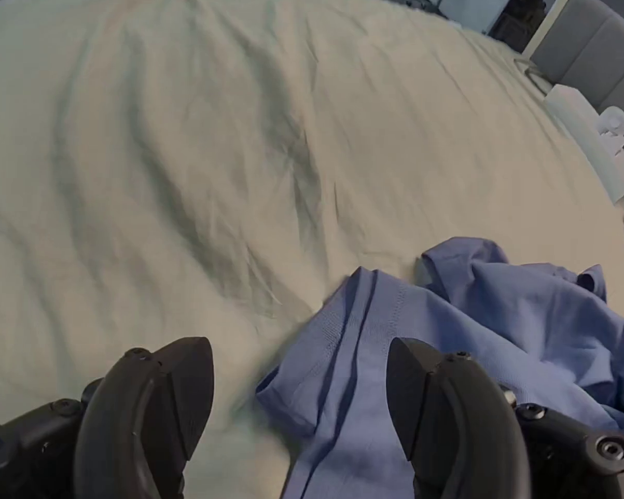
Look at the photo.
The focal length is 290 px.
What's the depth of the point at (367,418) in this frame?
1. 7.9 centimetres
2. 4.5 centimetres
3. 13.8 centimetres
3. 13.8 centimetres
What's the depth of the point at (115,123) in this frame?
1. 7.7 centimetres
2. 17.9 centimetres
3. 11.7 centimetres
2. 17.9 centimetres
What's the depth of the point at (530,21) in this frame?
1. 807.5 centimetres
2. 226.9 centimetres
3. 428.1 centimetres
2. 226.9 centimetres
What's the depth of the point at (77,331) in this frame?
1. 18.7 centimetres
2. 12.0 centimetres
2. 12.0 centimetres
What's the depth of the point at (529,116) in this frame?
1. 85.2 centimetres
2. 181.9 centimetres
3. 388.0 centimetres
4. 40.0 centimetres
4. 40.0 centimetres
What's the depth of the point at (337,170) in this frame?
1. 21.2 centimetres
2. 35.5 centimetres
3. 59.3 centimetres
1. 21.2 centimetres
Can you tell if the point at (349,38) is more than 56 centimetres away from the camera?
1. No
2. Yes
1. No
Could you tell me how far apart the point at (337,170) and the point at (115,123) really are?
1. 17.8 centimetres
2. 6.4 centimetres
3. 10.7 centimetres
1. 17.8 centimetres
